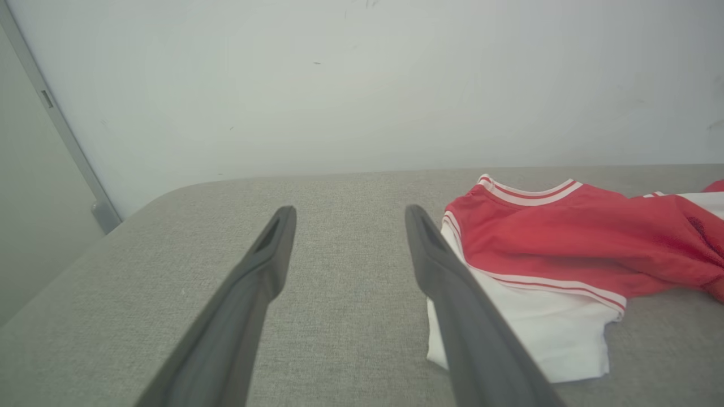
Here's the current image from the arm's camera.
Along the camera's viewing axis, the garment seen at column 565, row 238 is 22.6 cm out.
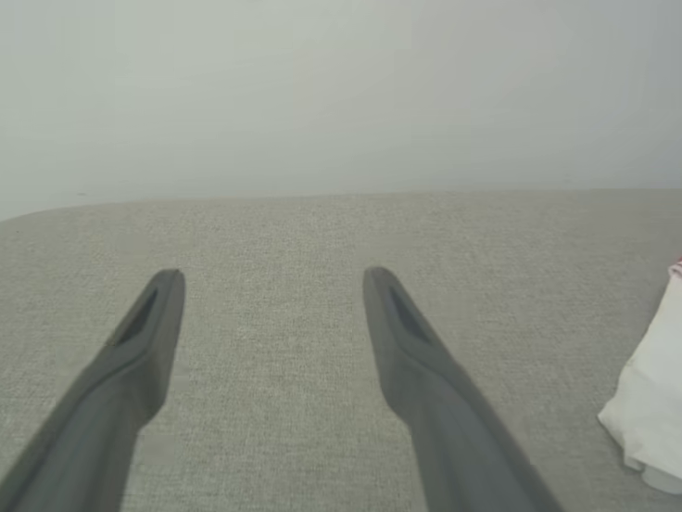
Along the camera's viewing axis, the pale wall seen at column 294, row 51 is 50.5 cm out.
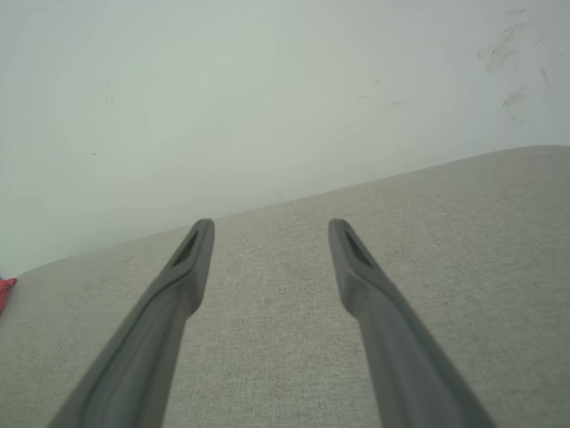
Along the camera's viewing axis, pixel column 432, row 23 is 49.1 cm out.
